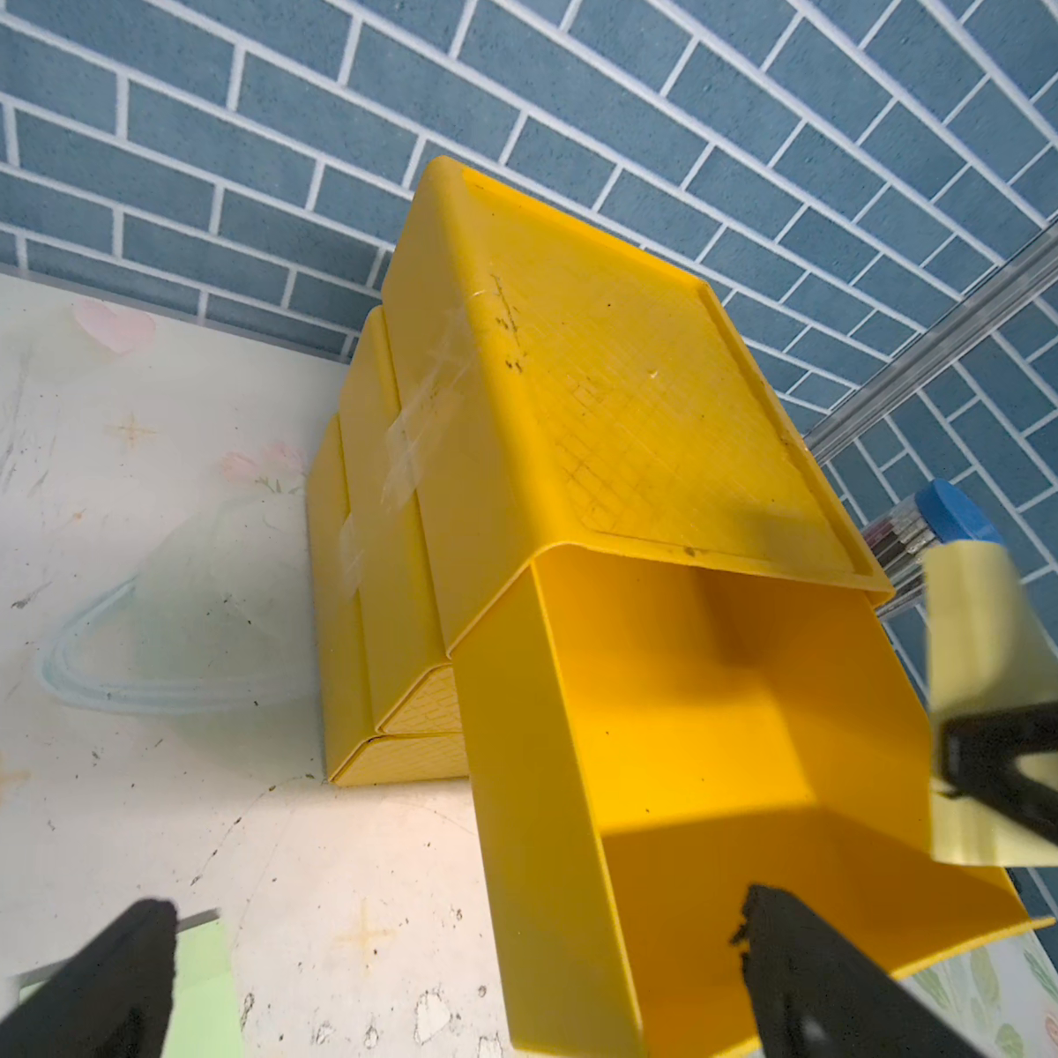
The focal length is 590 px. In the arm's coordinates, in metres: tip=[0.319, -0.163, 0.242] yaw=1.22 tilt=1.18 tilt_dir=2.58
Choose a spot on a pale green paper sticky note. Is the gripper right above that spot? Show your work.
Pale green paper sticky note: pixel (204, 1001)
Where the gripper would land: (211, 1003)
Offset right in the picture ≈ -0.002 m
Offset up in the picture ≈ 0.000 m
Picture right, in the arm's axes = (cos(yaw), sin(yaw)) = (cos(1.22), sin(1.22)) = (0.344, 0.939)
Picture up, in the arm's axes = (-sin(yaw), cos(yaw)) = (-0.939, 0.344)
Move = offset right × picture right + offset up × picture up = -0.002 × (0.344, 0.939) + 0.000 × (-0.939, 0.344) = (-0.001, -0.002) m
Target = tip + move = (0.319, -0.163) + (-0.001, -0.002) = (0.318, -0.165) m
Length of the move = √((-0.001)² + (-0.002)²) = 0.002 m
Lined up (within 0.02 m)? 0.002 < 0.02, so yes
